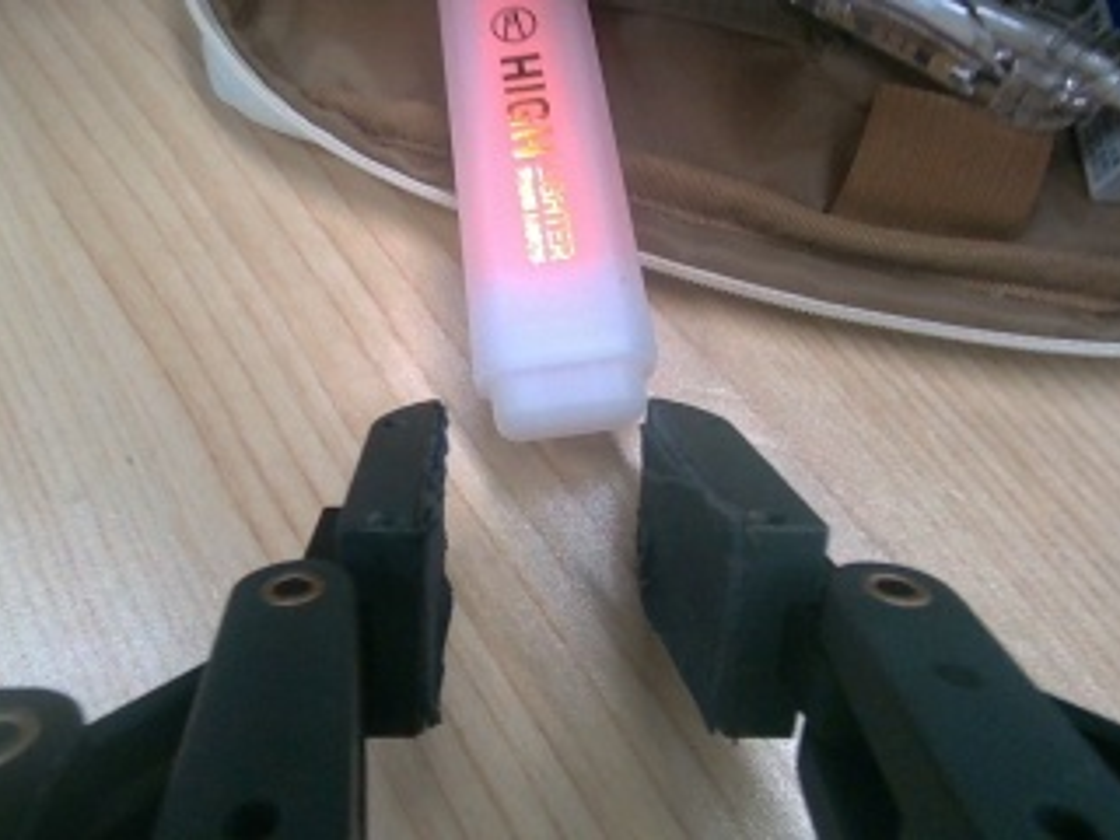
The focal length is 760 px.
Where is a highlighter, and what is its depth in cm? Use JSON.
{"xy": [554, 278], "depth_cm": 10.7}
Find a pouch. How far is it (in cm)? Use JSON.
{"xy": [743, 89], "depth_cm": 14.1}
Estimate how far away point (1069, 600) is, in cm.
10.5
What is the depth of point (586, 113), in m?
0.12
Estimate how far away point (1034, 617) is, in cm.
10.5
